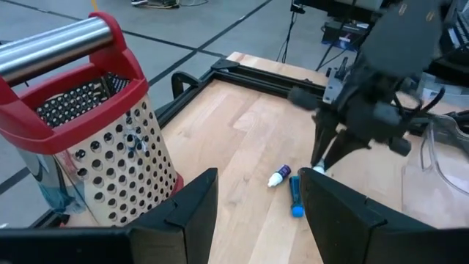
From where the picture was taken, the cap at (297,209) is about 35 centimeters away.
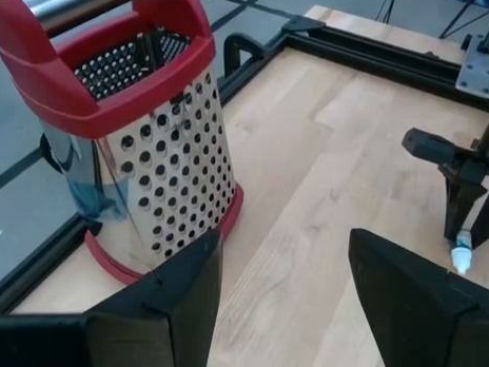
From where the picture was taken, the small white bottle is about 34 centimeters away.
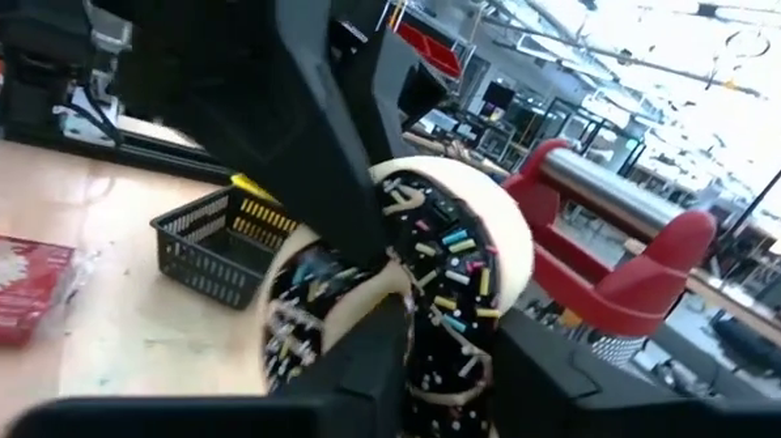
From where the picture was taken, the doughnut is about 9 centimeters away.
